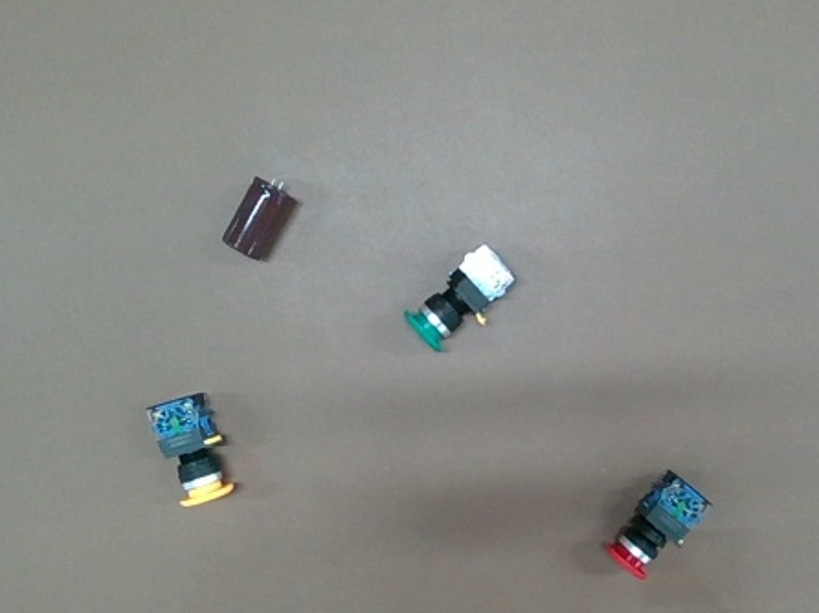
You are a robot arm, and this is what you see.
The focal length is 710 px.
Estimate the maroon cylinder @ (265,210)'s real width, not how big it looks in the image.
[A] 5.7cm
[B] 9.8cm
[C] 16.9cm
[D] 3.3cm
D
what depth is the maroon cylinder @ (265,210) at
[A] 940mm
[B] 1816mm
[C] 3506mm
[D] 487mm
D
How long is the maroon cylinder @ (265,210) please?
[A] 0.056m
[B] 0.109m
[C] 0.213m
A
